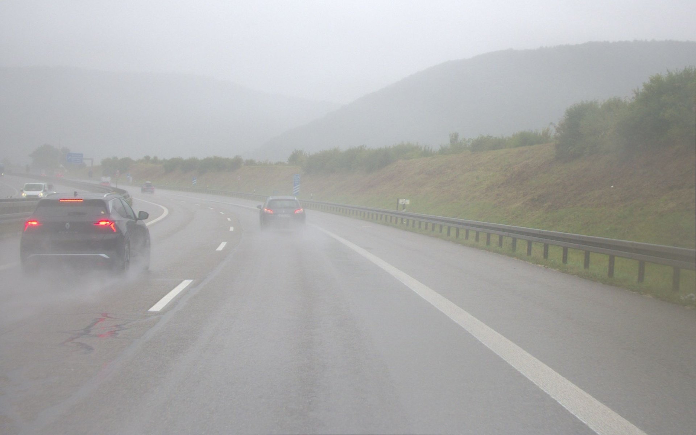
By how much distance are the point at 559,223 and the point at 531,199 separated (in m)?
10.8

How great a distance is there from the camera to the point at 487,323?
15001 mm

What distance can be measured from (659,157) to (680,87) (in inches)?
111

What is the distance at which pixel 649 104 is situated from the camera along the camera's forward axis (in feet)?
162

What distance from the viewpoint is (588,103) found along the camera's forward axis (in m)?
61.9

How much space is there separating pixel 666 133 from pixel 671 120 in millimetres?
544

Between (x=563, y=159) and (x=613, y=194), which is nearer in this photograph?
(x=613, y=194)

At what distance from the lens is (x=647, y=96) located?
5039 centimetres

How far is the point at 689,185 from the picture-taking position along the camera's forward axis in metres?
38.3

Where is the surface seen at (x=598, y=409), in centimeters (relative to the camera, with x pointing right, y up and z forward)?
(183, -141, 898)

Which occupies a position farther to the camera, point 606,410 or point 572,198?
point 572,198

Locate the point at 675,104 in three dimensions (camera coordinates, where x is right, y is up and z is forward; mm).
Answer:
(12641, 4139, 47550)

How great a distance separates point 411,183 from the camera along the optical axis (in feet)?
201

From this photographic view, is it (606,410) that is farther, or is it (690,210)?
(690,210)

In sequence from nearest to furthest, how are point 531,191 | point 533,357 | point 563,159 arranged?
point 533,357
point 531,191
point 563,159

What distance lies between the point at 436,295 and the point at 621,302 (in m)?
2.76

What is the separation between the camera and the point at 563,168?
61832 millimetres

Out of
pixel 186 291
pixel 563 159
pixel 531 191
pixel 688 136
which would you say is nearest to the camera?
pixel 186 291

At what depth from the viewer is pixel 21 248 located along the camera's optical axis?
19859 mm

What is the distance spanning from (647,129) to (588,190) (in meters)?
3.67

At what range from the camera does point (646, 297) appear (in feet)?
61.0

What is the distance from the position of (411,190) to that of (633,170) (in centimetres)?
1525

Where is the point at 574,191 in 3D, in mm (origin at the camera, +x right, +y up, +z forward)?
(9520, 911, 51660)
